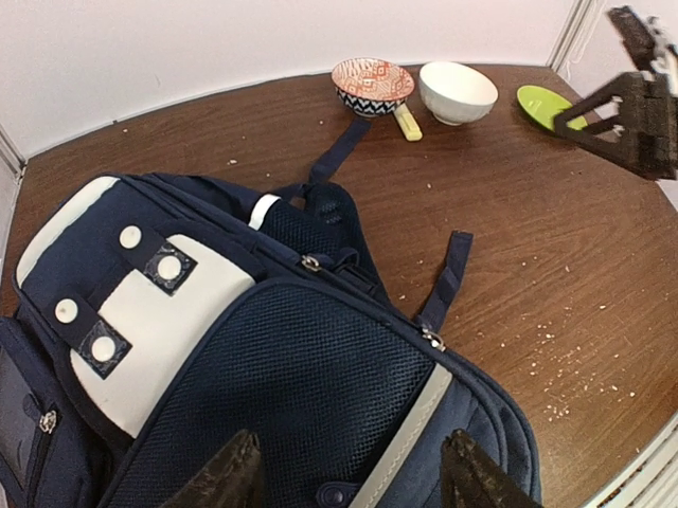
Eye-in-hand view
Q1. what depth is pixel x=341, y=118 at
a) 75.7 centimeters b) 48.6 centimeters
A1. b

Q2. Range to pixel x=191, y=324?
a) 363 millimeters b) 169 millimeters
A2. b

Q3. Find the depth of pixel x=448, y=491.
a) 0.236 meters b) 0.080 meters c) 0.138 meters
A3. b

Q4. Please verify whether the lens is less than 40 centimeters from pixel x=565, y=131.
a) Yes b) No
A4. a

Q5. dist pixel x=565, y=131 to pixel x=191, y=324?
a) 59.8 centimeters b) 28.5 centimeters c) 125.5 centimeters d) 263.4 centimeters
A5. b

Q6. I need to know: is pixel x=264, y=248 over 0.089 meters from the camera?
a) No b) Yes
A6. b

